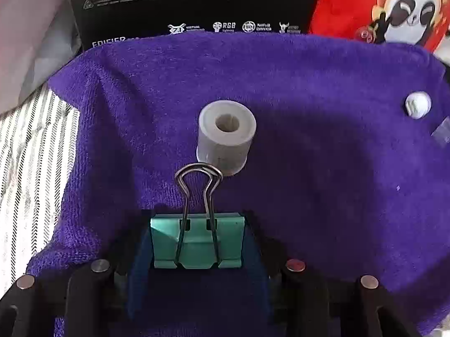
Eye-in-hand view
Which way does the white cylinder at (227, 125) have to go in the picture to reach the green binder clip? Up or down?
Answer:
down
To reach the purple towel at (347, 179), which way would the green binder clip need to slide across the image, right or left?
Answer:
right
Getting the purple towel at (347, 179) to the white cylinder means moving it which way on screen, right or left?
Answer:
left
